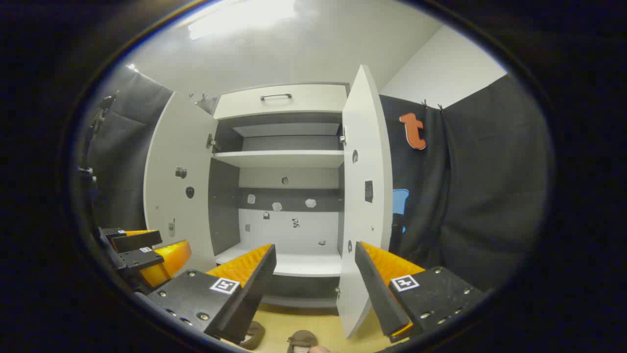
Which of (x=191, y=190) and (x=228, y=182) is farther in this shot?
(x=228, y=182)

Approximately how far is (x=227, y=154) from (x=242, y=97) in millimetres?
250

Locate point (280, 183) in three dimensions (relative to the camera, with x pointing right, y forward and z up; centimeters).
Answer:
(-16.3, 74.4, -1.4)

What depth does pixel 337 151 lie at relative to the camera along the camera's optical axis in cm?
46.3

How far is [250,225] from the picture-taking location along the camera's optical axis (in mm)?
718

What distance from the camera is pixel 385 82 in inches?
67.57

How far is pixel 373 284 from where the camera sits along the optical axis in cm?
8.0

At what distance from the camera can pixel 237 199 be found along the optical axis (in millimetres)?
711

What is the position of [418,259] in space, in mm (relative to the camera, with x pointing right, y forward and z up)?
(659, 718, -567)

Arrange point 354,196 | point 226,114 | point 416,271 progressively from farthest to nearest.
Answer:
point 226,114, point 354,196, point 416,271

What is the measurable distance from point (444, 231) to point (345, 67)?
215.6cm

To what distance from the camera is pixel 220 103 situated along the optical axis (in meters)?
0.466

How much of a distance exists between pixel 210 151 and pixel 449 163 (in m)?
1.239

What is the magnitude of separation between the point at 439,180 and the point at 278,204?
3.002ft

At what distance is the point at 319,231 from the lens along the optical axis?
28.30 inches

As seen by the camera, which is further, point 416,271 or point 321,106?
point 321,106

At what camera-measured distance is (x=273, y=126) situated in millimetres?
586

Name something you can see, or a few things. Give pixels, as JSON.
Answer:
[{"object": "plain white wall", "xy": [441, 68]}]
